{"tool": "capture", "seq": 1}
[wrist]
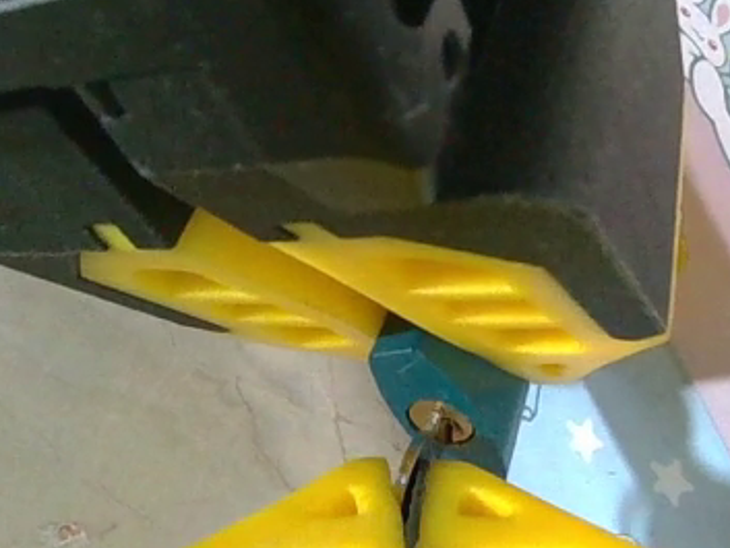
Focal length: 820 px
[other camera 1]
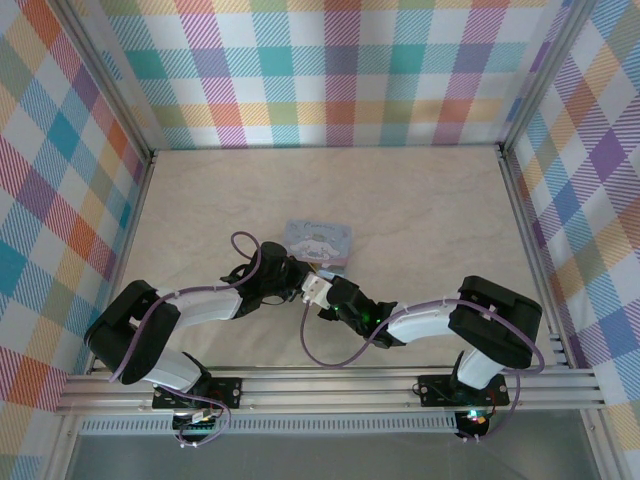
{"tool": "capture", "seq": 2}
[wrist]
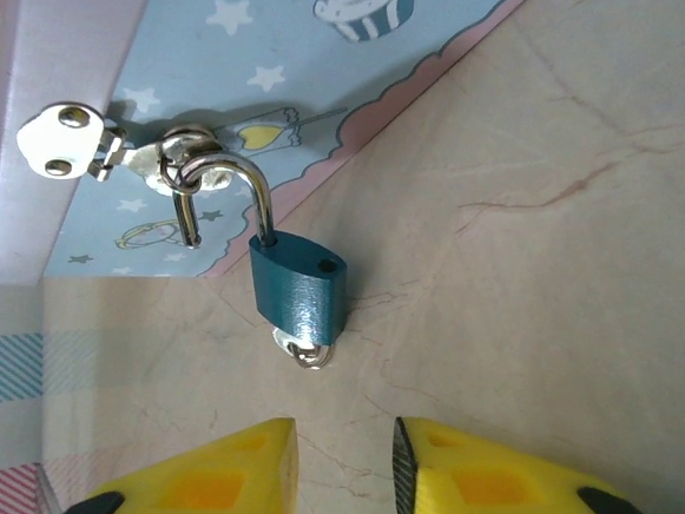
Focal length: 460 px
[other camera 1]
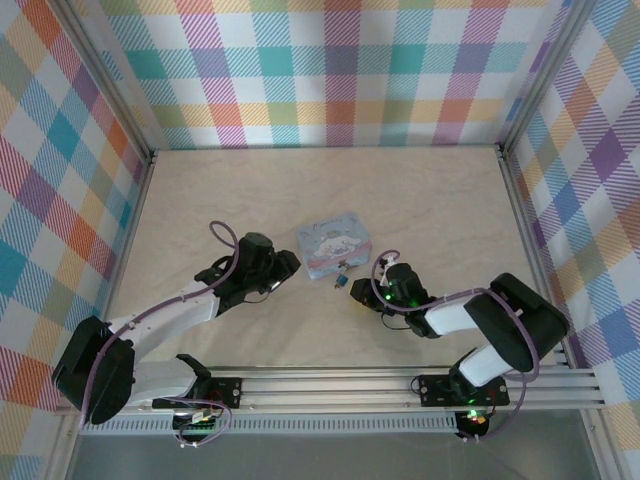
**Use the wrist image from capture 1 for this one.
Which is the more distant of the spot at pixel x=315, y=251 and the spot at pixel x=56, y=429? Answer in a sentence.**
Between the spot at pixel x=315, y=251 and the spot at pixel x=56, y=429, the more distant from the lens is the spot at pixel x=56, y=429.

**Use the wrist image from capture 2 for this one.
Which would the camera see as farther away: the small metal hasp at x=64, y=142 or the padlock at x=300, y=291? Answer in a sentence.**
Of the small metal hasp at x=64, y=142 and the padlock at x=300, y=291, the one farther from the camera is the padlock.

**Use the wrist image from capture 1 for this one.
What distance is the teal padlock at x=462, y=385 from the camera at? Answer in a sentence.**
Relative to the camera, the teal padlock at x=462, y=385 sits at a depth of 9.6 centimeters.

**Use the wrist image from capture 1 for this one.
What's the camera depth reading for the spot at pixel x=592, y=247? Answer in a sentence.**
Looking through the camera, the spot at pixel x=592, y=247 is about 5.3 centimeters away.

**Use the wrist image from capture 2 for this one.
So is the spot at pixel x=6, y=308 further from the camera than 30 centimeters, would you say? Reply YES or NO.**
YES

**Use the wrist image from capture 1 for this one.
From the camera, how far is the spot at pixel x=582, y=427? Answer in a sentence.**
The estimated depth of the spot at pixel x=582, y=427 from the camera is 13.3 centimeters.

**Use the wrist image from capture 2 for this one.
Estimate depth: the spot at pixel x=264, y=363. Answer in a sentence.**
The spot at pixel x=264, y=363 has a depth from the camera of 15.4 centimeters.

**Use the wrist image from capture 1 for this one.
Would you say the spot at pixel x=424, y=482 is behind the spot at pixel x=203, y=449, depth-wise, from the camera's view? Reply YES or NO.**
NO

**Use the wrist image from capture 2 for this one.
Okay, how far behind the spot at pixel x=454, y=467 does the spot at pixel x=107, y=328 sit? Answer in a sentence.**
Behind the spot at pixel x=454, y=467, at a greater camera distance, sits the spot at pixel x=107, y=328, by 25.0 centimeters.

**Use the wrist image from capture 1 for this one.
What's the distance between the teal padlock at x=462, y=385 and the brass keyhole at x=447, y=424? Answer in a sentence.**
The 3D distance between the teal padlock at x=462, y=385 and the brass keyhole at x=447, y=424 comes to 0.8 centimeters.

